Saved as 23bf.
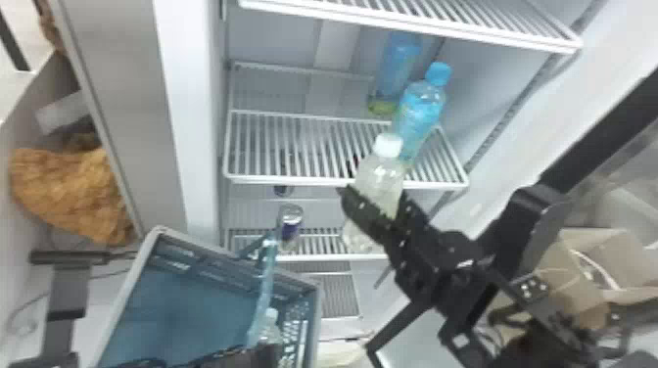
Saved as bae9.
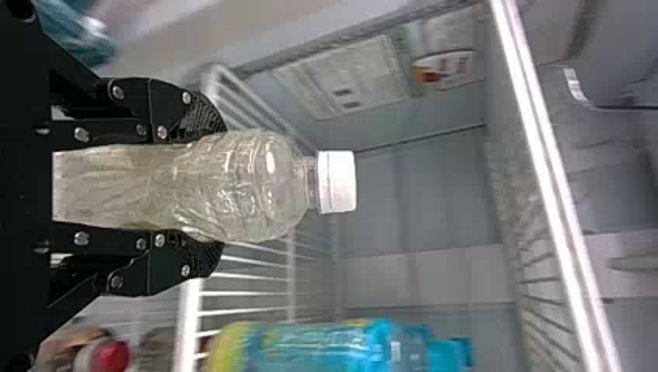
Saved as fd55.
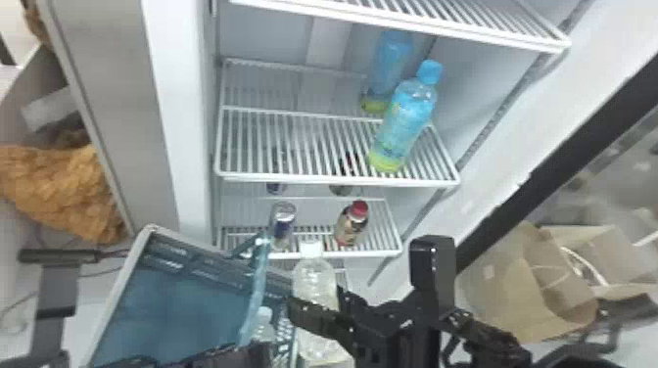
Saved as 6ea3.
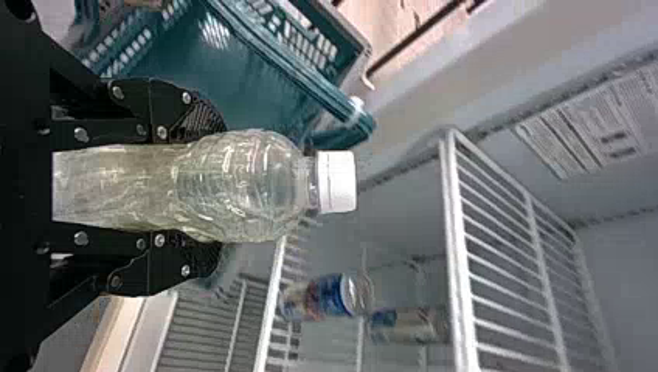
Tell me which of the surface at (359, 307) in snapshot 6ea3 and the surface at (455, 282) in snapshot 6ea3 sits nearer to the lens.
It looks like the surface at (455, 282) in snapshot 6ea3 is nearer.

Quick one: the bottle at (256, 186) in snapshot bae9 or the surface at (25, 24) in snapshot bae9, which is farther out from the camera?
The bottle at (256, 186) in snapshot bae9.

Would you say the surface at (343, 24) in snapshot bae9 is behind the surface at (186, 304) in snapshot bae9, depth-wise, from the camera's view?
Yes.

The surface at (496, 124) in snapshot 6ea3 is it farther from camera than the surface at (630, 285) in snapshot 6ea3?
No.

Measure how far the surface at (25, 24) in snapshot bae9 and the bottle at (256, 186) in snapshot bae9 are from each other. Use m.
About 0.085 m, straight-line.

